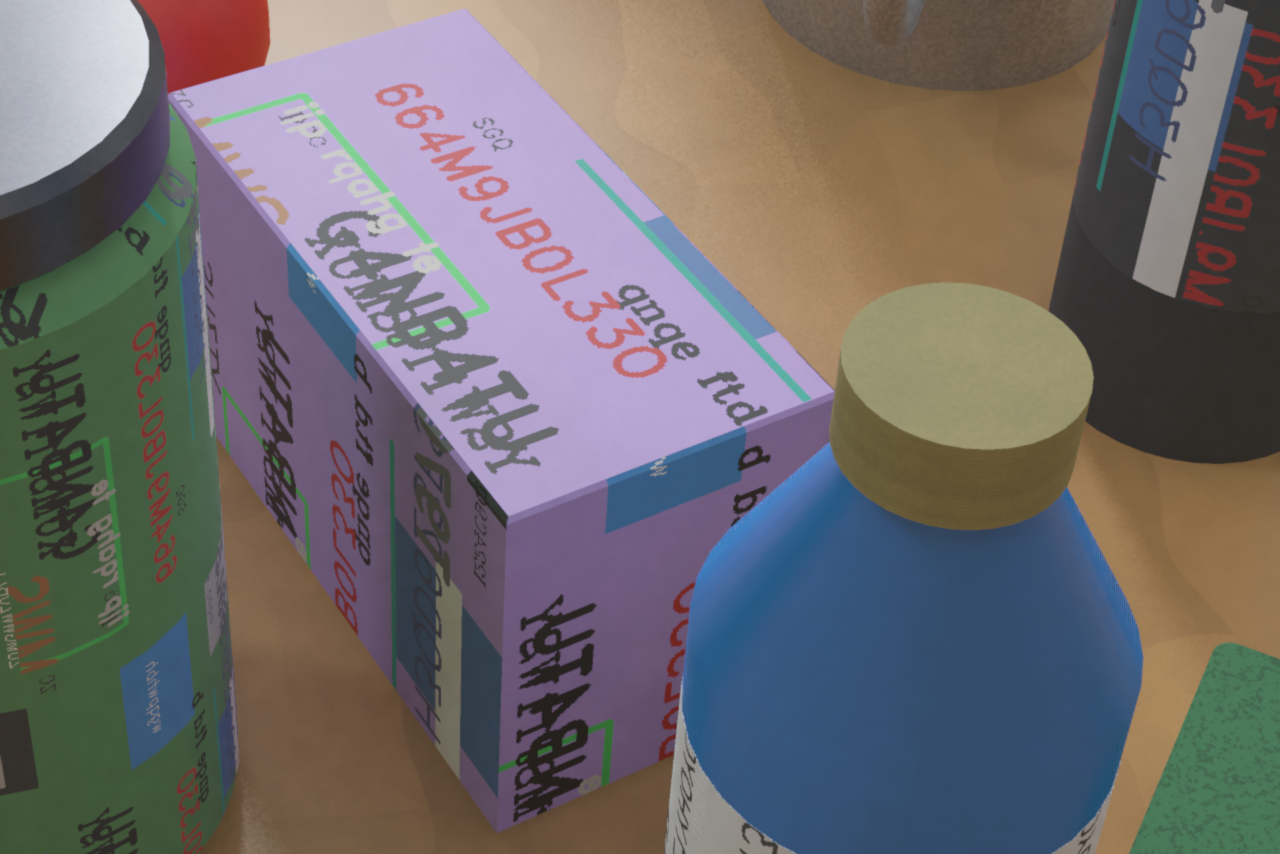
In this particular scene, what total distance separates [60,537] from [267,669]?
113mm

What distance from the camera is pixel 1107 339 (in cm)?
51.3

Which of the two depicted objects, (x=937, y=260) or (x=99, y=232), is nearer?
(x=99, y=232)

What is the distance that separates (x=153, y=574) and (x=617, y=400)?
80 millimetres

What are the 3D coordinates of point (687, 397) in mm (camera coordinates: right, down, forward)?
(8, -5, 414)

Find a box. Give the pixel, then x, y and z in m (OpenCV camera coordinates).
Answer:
(483, 394), at (-0.025, -0.005, 0.411)

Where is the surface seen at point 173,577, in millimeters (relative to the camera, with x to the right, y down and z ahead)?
(-69, 22, 384)

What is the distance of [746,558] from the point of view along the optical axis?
329 mm

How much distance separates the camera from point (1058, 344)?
0.309 m

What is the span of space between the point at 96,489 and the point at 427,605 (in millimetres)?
89

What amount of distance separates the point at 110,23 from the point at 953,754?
15.1 cm

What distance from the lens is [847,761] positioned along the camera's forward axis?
31.5 centimetres

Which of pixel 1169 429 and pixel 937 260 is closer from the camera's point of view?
pixel 1169 429

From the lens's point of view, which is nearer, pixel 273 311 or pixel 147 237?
pixel 147 237

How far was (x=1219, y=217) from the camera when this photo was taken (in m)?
0.481

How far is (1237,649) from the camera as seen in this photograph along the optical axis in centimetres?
43.5

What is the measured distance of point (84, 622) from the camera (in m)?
0.371

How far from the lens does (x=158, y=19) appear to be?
1.748ft
